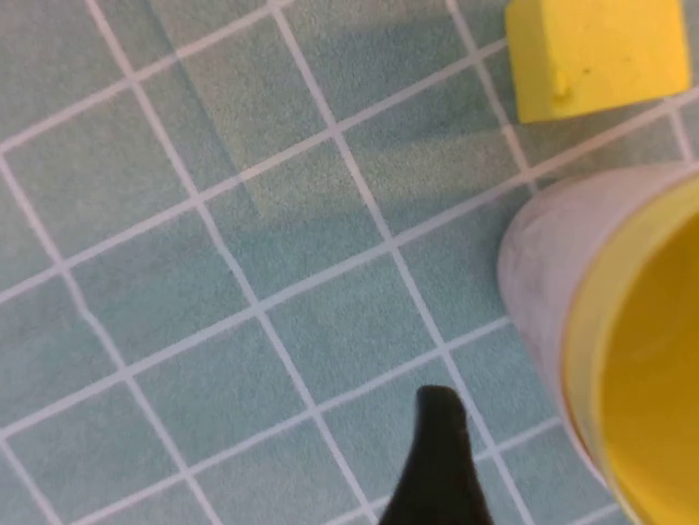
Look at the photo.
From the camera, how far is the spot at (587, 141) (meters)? 0.207m.
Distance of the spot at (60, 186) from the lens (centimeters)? 20.4cm.
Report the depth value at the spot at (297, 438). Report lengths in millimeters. 220mm.
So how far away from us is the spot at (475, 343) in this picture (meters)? 0.217m.
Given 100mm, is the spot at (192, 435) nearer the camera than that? No.
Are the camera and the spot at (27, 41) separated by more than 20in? No.
